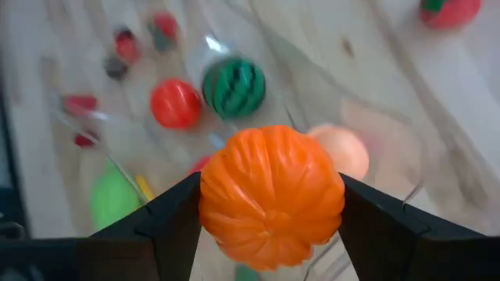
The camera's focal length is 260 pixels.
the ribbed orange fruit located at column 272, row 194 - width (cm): 5
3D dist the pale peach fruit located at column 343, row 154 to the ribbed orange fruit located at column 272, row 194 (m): 0.15
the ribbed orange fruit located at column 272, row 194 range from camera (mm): 79
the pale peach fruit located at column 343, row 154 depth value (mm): 208
